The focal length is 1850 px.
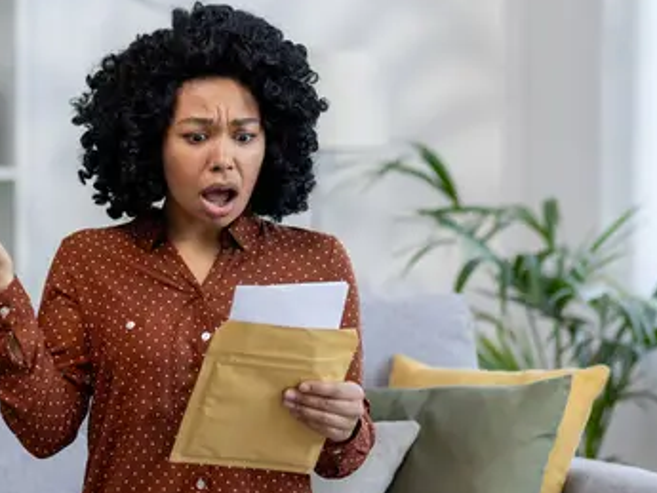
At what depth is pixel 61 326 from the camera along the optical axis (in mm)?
2214

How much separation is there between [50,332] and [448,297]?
3.57 feet

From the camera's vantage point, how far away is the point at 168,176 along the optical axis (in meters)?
2.25

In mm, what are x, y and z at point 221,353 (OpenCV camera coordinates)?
(-116, 116, 2019)

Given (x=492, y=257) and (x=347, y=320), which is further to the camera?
(x=492, y=257)

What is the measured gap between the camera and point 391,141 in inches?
205

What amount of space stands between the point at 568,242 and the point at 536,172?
35 cm

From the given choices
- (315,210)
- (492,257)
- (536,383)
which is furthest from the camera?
(315,210)

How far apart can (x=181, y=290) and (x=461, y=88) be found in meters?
3.08

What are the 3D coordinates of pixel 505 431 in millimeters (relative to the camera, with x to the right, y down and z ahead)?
(260, 272, 2734)

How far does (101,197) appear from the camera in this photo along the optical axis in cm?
231

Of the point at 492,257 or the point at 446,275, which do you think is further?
the point at 446,275

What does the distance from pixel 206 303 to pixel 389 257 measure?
2.94m

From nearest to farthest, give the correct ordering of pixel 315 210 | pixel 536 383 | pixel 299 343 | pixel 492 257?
pixel 299 343 → pixel 536 383 → pixel 492 257 → pixel 315 210

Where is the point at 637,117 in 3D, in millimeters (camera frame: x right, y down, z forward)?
(737, -309, 4474)

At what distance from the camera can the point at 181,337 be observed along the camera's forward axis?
2225 millimetres

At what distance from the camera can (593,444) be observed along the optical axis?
13.1 feet

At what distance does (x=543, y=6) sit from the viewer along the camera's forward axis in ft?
16.8

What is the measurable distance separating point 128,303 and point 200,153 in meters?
0.20

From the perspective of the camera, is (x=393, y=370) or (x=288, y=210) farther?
(x=393, y=370)

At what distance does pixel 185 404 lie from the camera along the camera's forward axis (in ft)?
7.27

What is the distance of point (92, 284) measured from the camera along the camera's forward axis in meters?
2.25

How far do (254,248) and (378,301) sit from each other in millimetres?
778
